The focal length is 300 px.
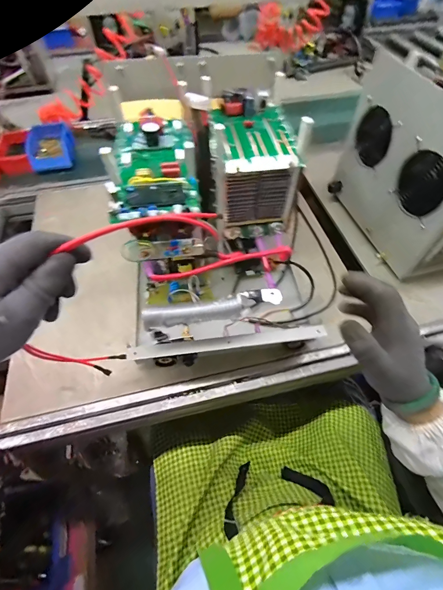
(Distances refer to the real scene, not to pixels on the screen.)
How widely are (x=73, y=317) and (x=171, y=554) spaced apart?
423 millimetres

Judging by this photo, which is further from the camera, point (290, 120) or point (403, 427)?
point (290, 120)

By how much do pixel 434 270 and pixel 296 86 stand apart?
986 mm

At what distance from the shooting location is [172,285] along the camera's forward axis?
0.562 meters

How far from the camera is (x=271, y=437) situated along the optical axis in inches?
25.77

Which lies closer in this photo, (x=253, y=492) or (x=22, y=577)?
(x=253, y=492)

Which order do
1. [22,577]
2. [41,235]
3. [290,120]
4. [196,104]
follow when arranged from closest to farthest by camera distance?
[41,235] < [196,104] < [22,577] < [290,120]

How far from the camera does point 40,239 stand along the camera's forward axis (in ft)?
0.745

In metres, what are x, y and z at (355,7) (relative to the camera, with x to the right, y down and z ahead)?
(0.510, -1.093, 1.122)

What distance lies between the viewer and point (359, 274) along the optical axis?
1.058ft

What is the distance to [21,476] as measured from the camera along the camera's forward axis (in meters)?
0.482

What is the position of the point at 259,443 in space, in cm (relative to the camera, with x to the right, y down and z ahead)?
(8.1, 31.8, 63.3)

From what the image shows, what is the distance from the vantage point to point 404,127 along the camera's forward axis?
0.522 meters

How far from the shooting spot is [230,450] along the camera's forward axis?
0.574 meters

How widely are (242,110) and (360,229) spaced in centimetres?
38.4

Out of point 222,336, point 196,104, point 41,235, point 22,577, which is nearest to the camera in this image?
point 41,235

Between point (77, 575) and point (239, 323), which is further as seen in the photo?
point (77, 575)

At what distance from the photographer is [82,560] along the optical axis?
0.659m

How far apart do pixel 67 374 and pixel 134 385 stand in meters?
0.120

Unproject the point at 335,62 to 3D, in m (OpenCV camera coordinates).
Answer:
(0.461, -0.943, 1.197)

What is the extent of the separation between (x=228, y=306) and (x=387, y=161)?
0.439 meters

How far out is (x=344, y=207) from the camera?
74.1 centimetres

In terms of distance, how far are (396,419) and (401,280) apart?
375mm
